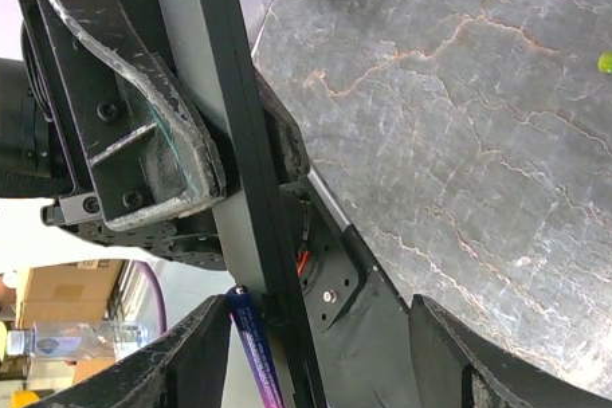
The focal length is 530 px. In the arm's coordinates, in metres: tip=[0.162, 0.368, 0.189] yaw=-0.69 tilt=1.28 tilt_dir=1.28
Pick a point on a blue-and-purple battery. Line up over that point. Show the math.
Blue-and-purple battery: pixel (246, 317)
Where the gripper would land: (318, 305)
Gap right in the image ≈ -0.007 m
Gap up in the image ≈ -0.004 m
Image right, in the arm's axes = (cos(yaw), sin(yaw)) = (cos(-0.69), sin(-0.69)) = (0.771, -0.637)
Image up, in the arm's axes = (-sin(yaw), cos(yaw)) = (0.637, 0.771)
Move = gap right × image right + gap up × image up = -0.007 × (0.771, -0.637) + (-0.004) × (0.637, 0.771) = (-0.008, 0.001) m
Target = tip + move = (0.162, 0.368) + (-0.008, 0.001) = (0.154, 0.369) m
Length of the move = √((-0.008)² + 0.001²) = 0.008 m
Lined up before moving (within 0.02 m)? 0.008 < 0.02, so yes
